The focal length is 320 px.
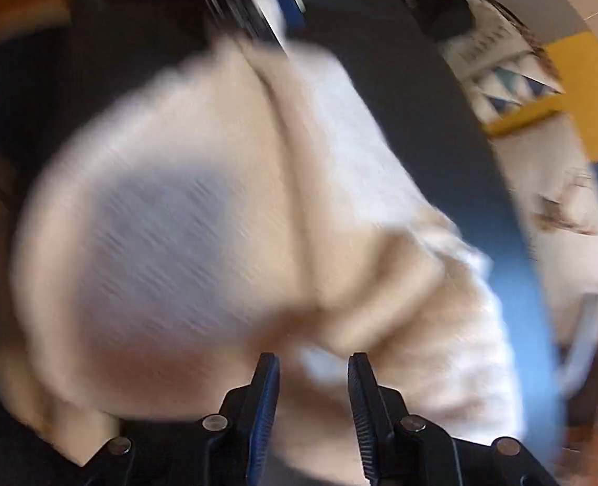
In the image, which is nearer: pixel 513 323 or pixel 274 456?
pixel 274 456

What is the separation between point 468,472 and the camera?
56mm

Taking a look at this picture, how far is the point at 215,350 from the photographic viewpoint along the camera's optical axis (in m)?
0.166

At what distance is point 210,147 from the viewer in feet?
0.652

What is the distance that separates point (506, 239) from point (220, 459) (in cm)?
45.9

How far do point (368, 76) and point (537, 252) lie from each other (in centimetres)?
69.1

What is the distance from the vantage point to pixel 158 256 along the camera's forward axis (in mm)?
167

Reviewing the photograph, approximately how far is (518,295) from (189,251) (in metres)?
0.425

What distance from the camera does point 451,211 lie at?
335 mm

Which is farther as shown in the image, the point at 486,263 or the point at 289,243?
the point at 486,263

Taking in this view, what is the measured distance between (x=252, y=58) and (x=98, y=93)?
0.399ft

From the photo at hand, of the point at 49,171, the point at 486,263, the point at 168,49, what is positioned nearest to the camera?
the point at 49,171

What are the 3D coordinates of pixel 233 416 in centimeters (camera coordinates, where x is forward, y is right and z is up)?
(7.9, -1.9, -4.8)

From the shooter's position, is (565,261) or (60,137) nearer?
(60,137)

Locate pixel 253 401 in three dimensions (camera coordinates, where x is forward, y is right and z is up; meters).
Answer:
(0.086, -0.014, -0.046)

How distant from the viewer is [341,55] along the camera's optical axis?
0.328 metres

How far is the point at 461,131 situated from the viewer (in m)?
0.416

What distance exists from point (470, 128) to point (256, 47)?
1.212ft

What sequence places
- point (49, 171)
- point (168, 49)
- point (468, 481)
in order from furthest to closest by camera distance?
point (168, 49), point (49, 171), point (468, 481)

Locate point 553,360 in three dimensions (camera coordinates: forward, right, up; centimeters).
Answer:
(40.4, 44.9, -19.4)

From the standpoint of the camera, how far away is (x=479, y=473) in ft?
0.182

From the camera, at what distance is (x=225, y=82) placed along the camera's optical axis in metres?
0.218

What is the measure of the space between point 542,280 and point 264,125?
857mm
